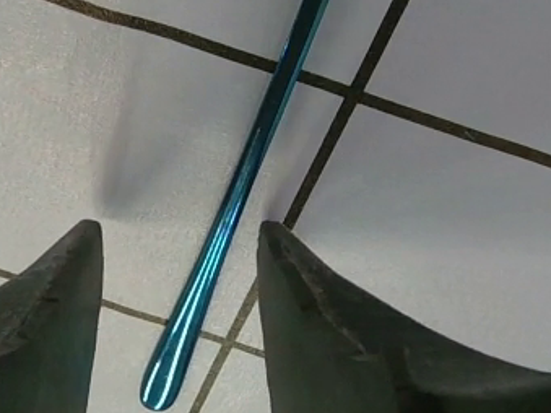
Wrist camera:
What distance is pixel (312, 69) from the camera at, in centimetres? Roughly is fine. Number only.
13
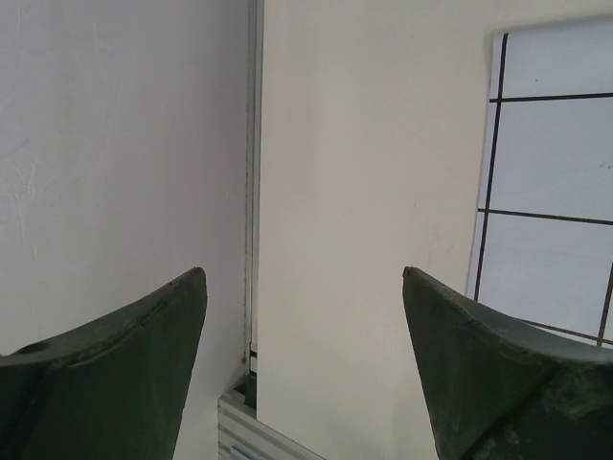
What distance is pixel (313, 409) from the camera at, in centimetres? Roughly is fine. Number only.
43
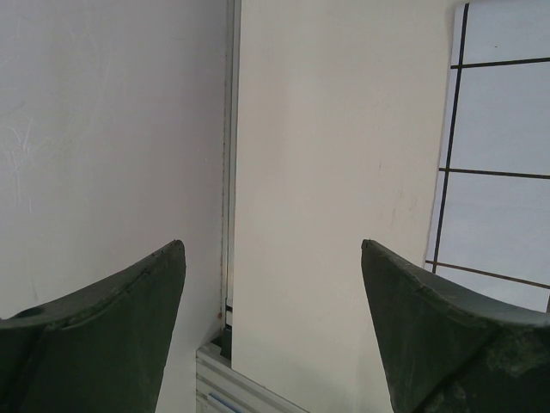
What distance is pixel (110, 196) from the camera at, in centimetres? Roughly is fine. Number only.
37
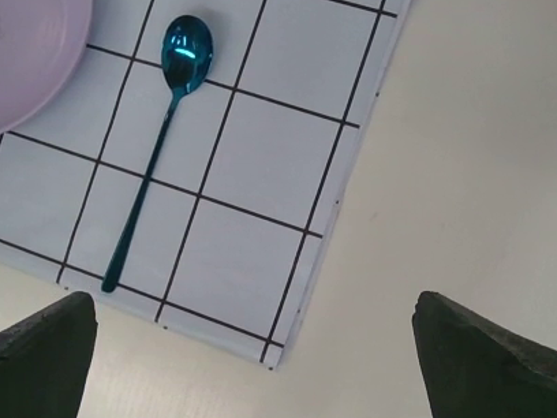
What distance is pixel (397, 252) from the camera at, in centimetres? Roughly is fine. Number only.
37
